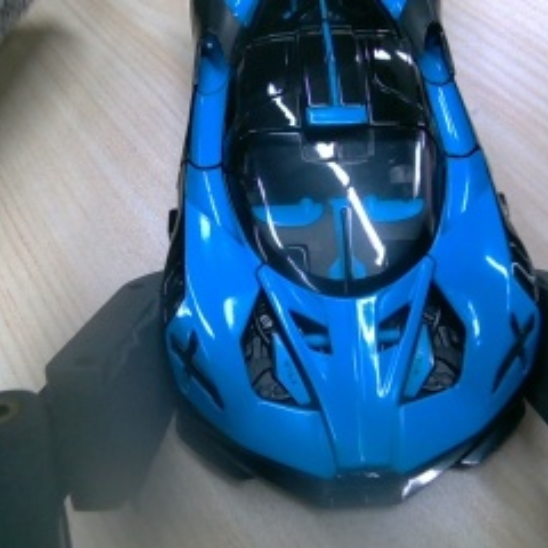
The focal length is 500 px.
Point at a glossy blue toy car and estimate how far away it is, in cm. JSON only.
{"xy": [348, 288], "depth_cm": 7.8}
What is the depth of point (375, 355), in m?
0.075
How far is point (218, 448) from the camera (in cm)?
8.6
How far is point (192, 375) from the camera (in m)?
0.075
